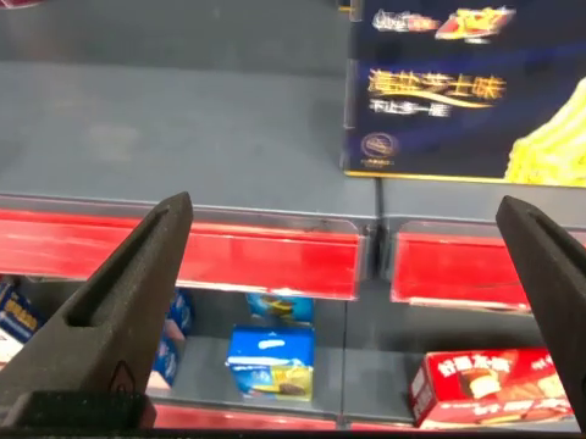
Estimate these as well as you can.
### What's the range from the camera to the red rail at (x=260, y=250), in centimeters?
approximately 24.3 centimeters

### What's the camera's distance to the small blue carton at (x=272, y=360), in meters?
approximately 0.496 meters

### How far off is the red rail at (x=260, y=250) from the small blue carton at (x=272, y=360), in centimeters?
approximately 29.8 centimeters

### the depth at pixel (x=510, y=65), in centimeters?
approximately 18.6 centimeters

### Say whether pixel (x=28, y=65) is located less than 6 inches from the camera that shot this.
no

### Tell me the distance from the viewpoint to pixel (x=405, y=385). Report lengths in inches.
approximately 21.5 inches

